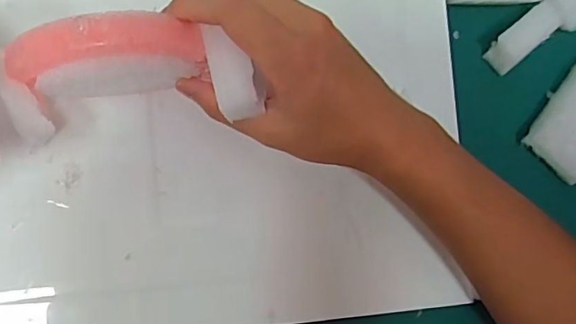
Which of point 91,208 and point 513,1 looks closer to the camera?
point 91,208

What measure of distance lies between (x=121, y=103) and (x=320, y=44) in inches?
5.34

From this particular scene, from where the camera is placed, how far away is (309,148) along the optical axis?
11.57 inches

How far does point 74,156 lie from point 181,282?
0.342 feet

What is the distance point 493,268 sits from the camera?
0.32 metres

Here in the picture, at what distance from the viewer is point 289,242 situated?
13.58 inches

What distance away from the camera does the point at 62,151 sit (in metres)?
0.32

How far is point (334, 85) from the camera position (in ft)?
0.88

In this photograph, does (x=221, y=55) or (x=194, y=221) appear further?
(x=194, y=221)

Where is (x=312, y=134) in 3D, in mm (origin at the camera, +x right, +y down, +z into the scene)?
(12, -15, 288)

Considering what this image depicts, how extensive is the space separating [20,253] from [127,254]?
0.06 meters

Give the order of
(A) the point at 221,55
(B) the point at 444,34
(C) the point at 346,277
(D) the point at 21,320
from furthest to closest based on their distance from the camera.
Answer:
(B) the point at 444,34, (C) the point at 346,277, (D) the point at 21,320, (A) the point at 221,55

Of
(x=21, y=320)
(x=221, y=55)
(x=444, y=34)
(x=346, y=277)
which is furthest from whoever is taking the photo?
(x=444, y=34)

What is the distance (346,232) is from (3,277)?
0.22 meters

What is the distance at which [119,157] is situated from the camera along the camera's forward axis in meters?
0.32

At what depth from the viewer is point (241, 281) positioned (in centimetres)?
33.6

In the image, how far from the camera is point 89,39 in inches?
9.19

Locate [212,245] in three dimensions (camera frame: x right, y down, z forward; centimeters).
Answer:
(-4.9, 5.4, 33.6)

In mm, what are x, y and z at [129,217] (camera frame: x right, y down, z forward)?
(-100, 35, 323)

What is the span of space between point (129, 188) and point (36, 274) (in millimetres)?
77

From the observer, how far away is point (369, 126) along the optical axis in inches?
11.12

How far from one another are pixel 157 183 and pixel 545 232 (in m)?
0.23
